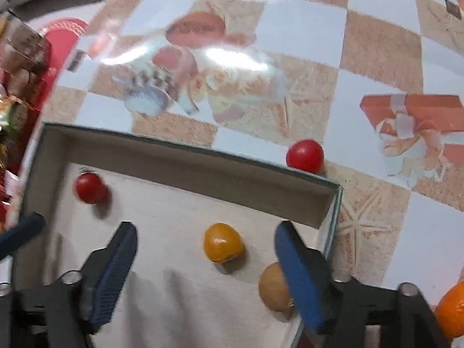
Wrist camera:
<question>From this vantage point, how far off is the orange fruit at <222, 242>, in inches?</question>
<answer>5.0 inches</answer>
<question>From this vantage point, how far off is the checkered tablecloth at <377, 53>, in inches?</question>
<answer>5.5 inches</answer>
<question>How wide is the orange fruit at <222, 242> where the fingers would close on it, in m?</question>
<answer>0.021 metres</answer>
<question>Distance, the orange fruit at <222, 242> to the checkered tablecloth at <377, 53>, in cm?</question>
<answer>16.4 centimetres</answer>
